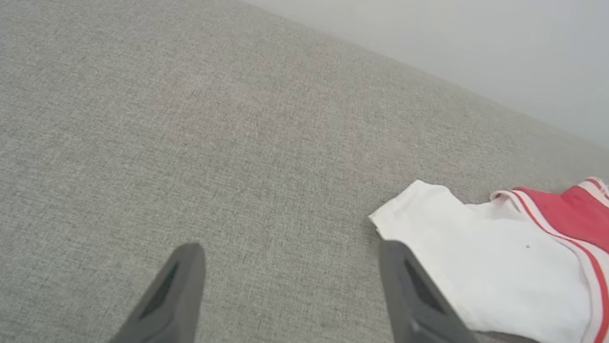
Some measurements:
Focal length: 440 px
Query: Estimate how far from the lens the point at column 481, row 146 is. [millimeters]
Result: The depth is 322 mm.
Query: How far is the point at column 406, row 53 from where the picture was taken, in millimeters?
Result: About 620 mm.
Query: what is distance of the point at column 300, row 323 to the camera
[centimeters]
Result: Approximately 20.0 cm.
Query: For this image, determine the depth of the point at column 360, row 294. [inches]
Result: Roughly 8.5 in from the viewpoint.
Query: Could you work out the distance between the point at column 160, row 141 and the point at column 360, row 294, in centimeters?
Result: They're about 13.8 cm apart.
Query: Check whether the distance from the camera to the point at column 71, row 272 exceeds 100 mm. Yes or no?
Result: Yes.
